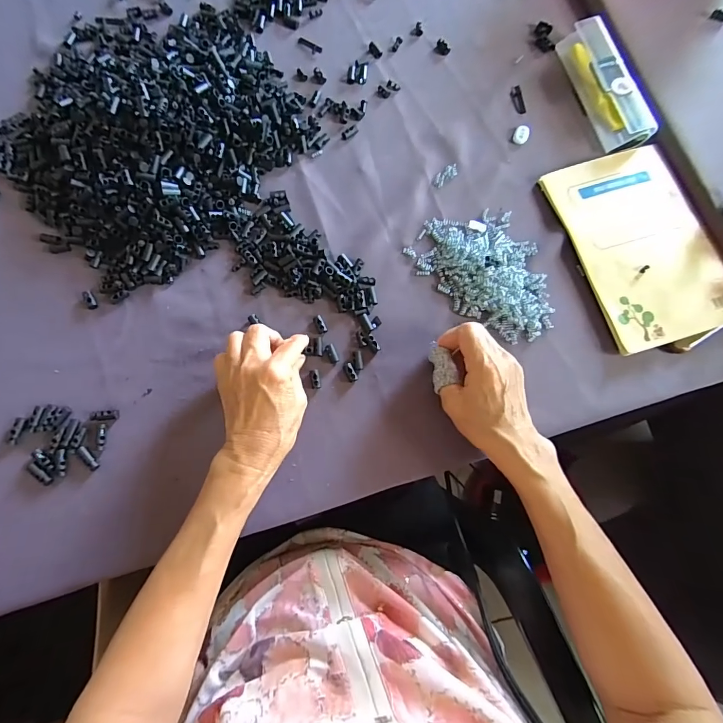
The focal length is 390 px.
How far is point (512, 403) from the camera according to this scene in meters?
0.330

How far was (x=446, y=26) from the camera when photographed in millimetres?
473

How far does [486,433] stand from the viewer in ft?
1.083

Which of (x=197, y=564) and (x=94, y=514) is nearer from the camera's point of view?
(x=197, y=564)

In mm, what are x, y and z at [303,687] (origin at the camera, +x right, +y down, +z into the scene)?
(-42, 223, 283)

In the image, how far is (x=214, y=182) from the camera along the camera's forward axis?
0.397 m

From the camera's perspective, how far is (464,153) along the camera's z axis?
1.435ft

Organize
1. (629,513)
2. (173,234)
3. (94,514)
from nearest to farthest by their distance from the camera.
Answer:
(94,514) < (173,234) < (629,513)

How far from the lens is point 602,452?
0.765m

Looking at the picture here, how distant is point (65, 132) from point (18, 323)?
20.1cm

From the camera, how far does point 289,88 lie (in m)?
0.436

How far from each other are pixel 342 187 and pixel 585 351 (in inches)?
12.02

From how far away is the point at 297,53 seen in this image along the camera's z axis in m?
0.449

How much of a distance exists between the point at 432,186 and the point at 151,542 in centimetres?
44.4

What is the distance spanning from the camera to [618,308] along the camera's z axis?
0.406 m

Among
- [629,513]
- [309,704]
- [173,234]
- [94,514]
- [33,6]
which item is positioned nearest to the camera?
[309,704]

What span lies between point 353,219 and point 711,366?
0.391 meters

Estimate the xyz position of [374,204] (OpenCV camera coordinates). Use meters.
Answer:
(0.012, -0.172, 0.418)

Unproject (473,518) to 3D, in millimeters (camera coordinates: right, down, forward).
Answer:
(116, 163, 432)

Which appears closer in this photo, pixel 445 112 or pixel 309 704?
pixel 309 704

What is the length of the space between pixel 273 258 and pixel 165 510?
25.5cm

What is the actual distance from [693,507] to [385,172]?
24.31 inches

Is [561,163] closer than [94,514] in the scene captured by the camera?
No
